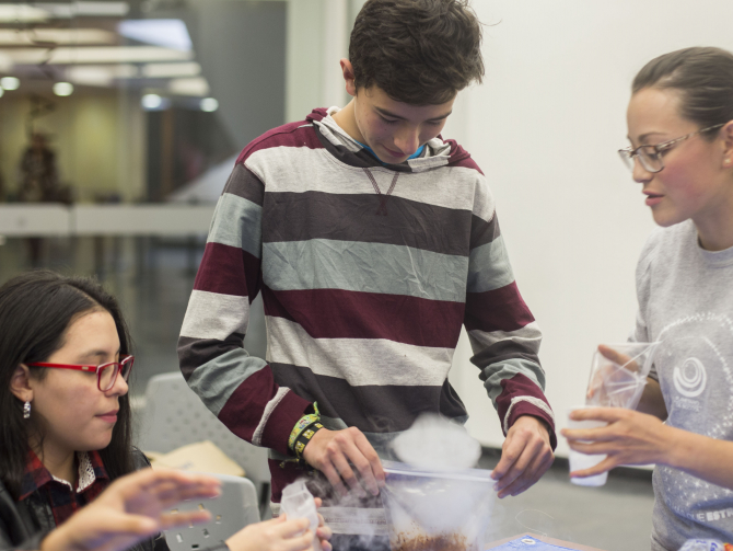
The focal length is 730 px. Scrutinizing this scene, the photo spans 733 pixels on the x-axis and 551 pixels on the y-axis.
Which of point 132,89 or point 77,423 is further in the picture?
point 132,89

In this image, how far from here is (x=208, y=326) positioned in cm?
126

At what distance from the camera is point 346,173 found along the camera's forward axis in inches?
53.4

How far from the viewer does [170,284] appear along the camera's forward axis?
171 inches

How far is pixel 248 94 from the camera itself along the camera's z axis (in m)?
4.45

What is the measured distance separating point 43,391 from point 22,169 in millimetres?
2686

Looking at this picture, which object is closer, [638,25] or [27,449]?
[27,449]

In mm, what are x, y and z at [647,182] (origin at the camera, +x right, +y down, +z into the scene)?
(461, -153, 1196)

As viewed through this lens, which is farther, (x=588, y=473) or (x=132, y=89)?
(x=132, y=89)

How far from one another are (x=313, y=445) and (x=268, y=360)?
0.24 meters

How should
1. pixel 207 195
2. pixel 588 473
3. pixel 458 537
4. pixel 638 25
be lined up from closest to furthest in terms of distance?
pixel 588 473 → pixel 458 537 → pixel 638 25 → pixel 207 195

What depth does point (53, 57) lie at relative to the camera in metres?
3.70

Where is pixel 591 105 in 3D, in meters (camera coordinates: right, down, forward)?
(1.14, -0.86, 3.70)

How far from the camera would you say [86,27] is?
3.85 meters

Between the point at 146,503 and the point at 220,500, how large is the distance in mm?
1153

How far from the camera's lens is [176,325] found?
4.51 metres

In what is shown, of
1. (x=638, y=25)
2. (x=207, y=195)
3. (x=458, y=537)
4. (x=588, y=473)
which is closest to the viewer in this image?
(x=588, y=473)

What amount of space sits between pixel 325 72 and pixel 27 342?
342cm

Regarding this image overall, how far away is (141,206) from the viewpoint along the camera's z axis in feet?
13.2

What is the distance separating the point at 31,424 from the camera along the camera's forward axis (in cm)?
129

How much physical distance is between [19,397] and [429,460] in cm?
72

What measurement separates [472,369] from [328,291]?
106 inches

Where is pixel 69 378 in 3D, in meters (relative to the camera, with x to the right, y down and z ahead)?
(-0.51, 0.18, 1.27)
